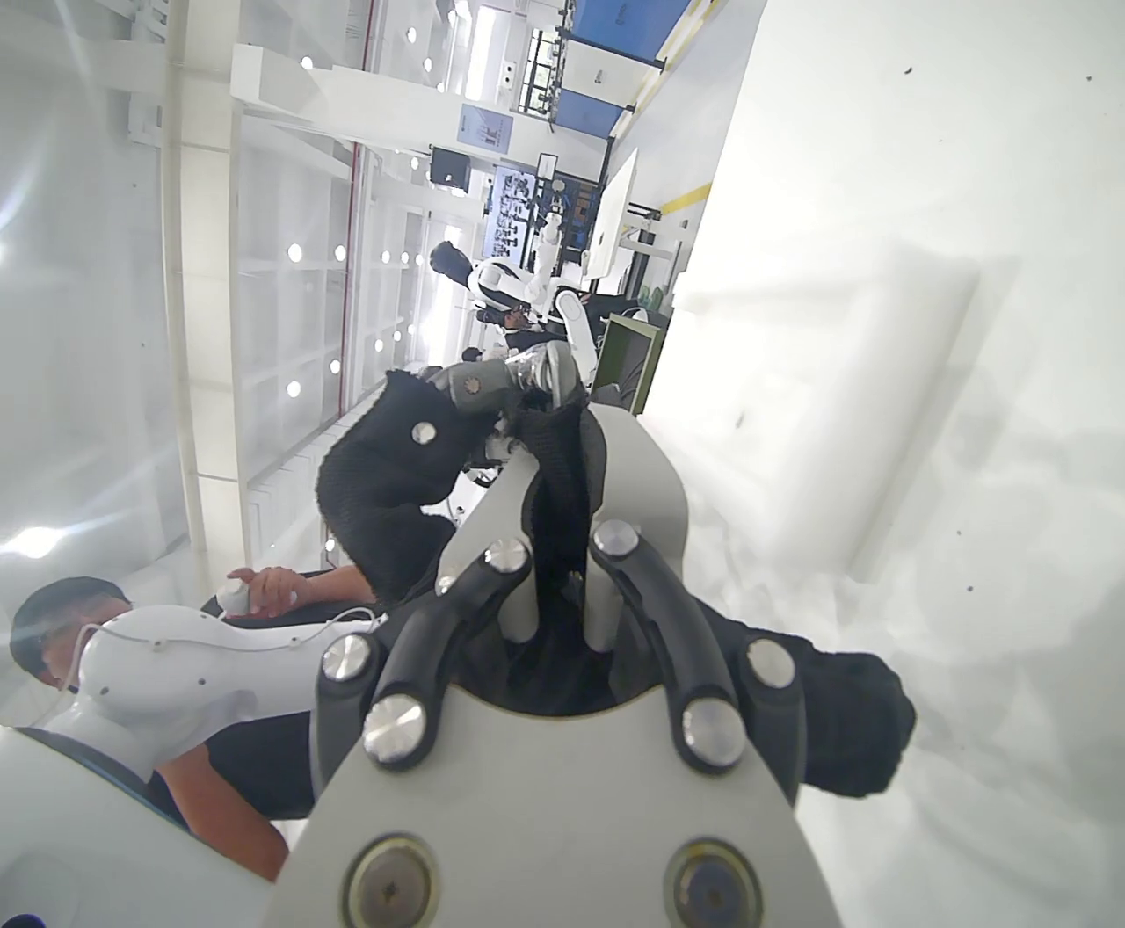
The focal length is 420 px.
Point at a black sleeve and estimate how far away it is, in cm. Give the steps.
Location: (376, 482)
Edge pixels: (355, 563), (440, 393)
Apparent span = √((440 − 355)² + (563 − 393)²) = 190 px
Actual span ≈ 5.0 cm
Distance = focal length × actual span ÷ apparent span = 420 × 5.0 ÷ 190 = 11.1 cm
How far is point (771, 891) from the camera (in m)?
0.043
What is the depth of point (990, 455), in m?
0.160
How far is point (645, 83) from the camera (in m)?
4.108
